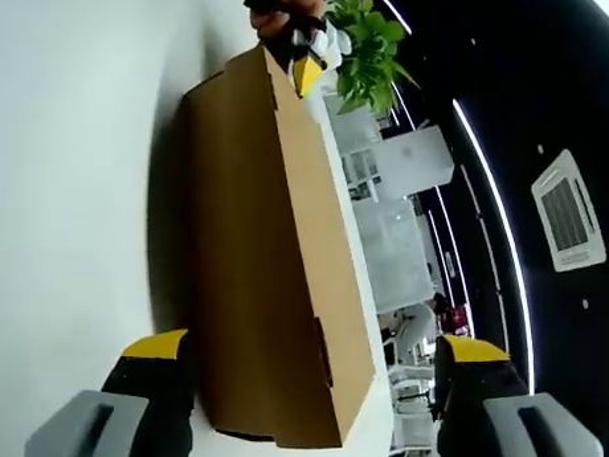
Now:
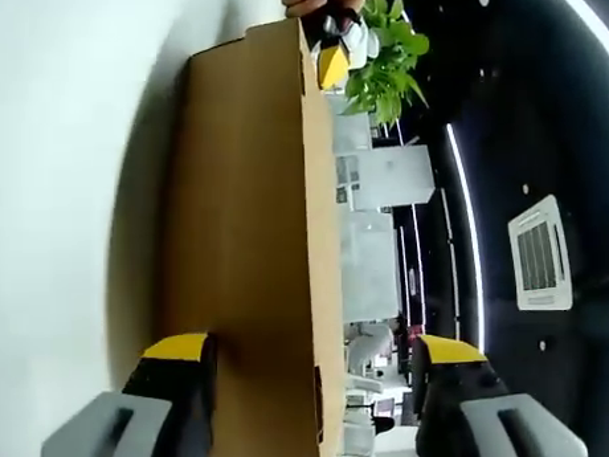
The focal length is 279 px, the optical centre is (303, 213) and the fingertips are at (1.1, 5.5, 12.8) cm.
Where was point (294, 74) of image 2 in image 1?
[265, 94]
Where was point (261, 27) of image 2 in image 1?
[235, 59]
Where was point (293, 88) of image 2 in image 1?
[266, 106]
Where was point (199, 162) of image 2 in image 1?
[207, 182]
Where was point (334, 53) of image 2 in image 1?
[305, 63]
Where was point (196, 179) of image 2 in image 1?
[208, 196]
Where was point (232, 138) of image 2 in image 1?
[229, 158]
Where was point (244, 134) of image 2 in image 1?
[237, 153]
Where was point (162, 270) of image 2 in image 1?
[194, 273]
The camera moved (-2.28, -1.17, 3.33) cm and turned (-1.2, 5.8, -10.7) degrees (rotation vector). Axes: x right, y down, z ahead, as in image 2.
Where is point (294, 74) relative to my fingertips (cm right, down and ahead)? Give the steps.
In image 1: (265, 94)
Lens distortion: large, but it has little effect on this depth
With the camera's turn undone = (265, 94) rotated by (1.2, -5.8, 10.7) degrees = (260, 77)
Shift in x = 260 - 294 = -34 px
Pixels from centre = 260 - 303 = -43 px
Depth = (focal length * move right - pixels from centre * move ahead) / shift = (279 * (-2.28) - (-43) * 3.33) / (-34) = (-636.12 - (-143.19)) / (-34) = -492.93 / (-34) = 14.5 cm
Right of the camera: about -0.5 cm
Down from the camera: about -7.9 cm
From the fingertips = (right, down, depth) - fingertips = (-0.5, -7.9, 14.5) - (1.1, 5.5, 12.8) = (-1.6, -13.4, 1.7) cm
Between the fingers? no
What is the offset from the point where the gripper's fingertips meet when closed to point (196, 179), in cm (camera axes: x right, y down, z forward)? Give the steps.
In image 1: (208, 196)
Lens distortion: too large to triangulate
Depth by eye: about 15.5 cm
Right of the camera: about -6.3 cm
Down from the camera: about -2.0 cm
From the fingertips = (right, down, depth) - fingertips = (-6.3, -2.0, 15.5) - (1.1, 5.5, 12.8) = (-7.4, -7.5, 2.7) cm
Between the fingers? no
